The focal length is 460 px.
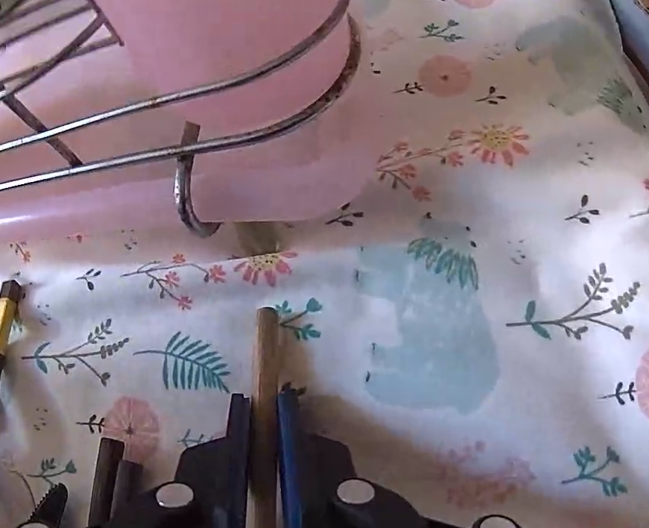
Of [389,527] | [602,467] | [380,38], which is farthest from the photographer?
[380,38]

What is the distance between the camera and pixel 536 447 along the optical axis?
0.339 ft

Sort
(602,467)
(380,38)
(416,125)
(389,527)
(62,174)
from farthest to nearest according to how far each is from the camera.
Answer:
(380,38), (416,125), (62,174), (602,467), (389,527)

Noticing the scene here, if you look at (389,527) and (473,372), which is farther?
(473,372)

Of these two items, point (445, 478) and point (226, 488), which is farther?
point (445, 478)

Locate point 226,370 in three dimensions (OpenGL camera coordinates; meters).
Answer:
(-0.029, -0.032, -0.133)

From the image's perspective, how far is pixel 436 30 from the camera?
0.172m

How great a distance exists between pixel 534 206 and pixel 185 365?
0.390 ft

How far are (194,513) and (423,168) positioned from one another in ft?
0.383

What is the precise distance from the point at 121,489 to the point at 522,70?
0.651 ft

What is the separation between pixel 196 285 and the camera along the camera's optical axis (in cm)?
14.5

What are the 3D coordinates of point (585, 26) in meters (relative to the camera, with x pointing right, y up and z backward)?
(0.110, 0.098, -0.148)

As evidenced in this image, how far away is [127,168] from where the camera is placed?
12.7 centimetres

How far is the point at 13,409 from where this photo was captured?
13.6 cm

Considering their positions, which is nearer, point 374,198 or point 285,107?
point 285,107

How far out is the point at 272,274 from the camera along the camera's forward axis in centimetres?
14.4

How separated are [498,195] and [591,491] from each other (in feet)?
0.293

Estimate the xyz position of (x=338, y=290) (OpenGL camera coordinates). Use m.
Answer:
(0.004, -0.008, -0.138)

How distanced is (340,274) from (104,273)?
3.31 inches

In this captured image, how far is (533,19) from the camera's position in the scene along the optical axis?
157mm

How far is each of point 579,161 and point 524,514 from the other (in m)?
0.104

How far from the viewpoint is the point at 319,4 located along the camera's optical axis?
90 millimetres

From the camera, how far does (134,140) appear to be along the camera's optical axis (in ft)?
0.418
